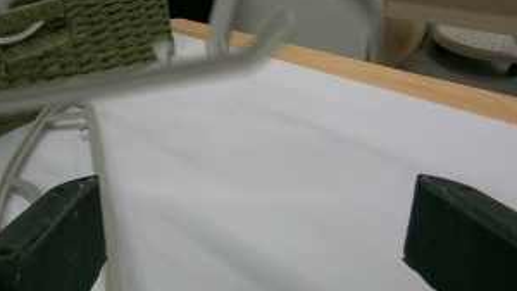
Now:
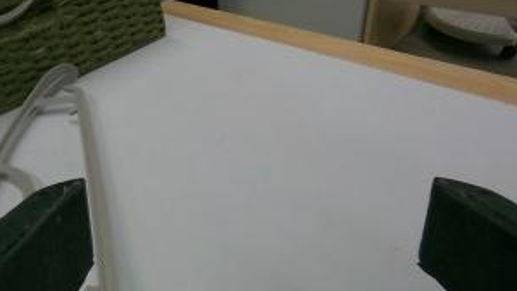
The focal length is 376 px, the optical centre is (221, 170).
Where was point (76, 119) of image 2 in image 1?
[86, 134]
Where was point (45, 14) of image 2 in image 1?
[58, 32]
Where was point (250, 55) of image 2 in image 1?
[257, 74]
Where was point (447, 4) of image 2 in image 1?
[452, 22]
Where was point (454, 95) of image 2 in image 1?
[457, 114]
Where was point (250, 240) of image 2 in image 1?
[254, 255]
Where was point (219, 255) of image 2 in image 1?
[224, 270]
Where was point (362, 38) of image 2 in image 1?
[368, 57]
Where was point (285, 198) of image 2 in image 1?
[289, 215]
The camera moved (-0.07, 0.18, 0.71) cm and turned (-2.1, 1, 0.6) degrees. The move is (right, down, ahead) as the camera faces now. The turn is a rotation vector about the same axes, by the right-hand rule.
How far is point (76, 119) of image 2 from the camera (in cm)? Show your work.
In image 1: (86, 134)
Lens distortion: small
With the camera's turn undone = (86, 134) rotated by (2.1, -1, -0.6) degrees = (78, 121)
Disparity in x = 78 - 76 = 2 px, too small to triangulate
Depth by eye ≈ 40.1 cm
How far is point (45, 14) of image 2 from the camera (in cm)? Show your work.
In image 1: (58, 32)
Lens distortion: small
With the camera's turn undone = (58, 32) rotated by (2.1, -1, -0.6) degrees = (46, 17)
Disparity in y = 17 - 14 = 3 px, too small to triangulate
Depth by eye ≈ 41.7 cm
